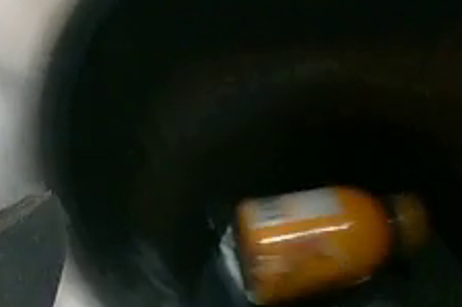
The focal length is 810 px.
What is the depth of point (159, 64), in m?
0.400
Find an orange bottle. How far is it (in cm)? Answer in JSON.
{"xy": [318, 240], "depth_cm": 46.3}
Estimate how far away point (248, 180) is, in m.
0.492
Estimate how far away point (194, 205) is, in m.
0.468
